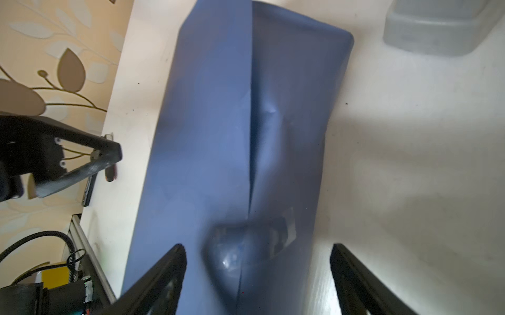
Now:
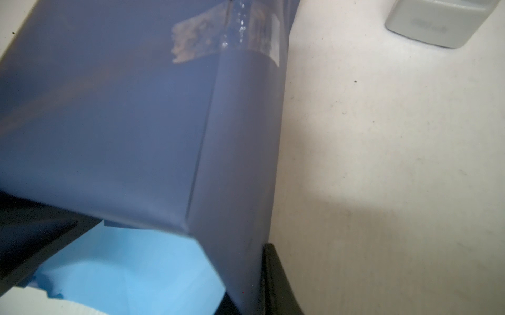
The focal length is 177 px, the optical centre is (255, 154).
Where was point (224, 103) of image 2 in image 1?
[204, 170]
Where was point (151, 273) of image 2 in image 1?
hidden
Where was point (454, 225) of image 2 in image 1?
[422, 244]
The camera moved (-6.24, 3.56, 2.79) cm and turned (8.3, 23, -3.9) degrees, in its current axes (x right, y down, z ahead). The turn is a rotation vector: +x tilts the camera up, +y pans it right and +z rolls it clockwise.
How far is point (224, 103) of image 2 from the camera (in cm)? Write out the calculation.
Same point in image 1: (204, 170)
Lens distortion: small
With the camera's turn undone = (204, 170) rotated by (-8.3, -23, 3.9) degrees = (106, 197)
Parallax in x = 106 - 224 = -118 px
Pixels from centre = 106 - 255 = -149 px
Depth = (focal length * move right - pixels from centre * move ahead) / parallax = (177 * (-6.24) - (-149) * 2.79) / (-118) = (-1104.48 - (-415.71)) / (-118) = -688.77 / (-118) = 5.8 cm
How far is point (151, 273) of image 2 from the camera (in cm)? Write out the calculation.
Same point in image 1: hidden, so can't triangulate
Estimated depth: about 11.4 cm
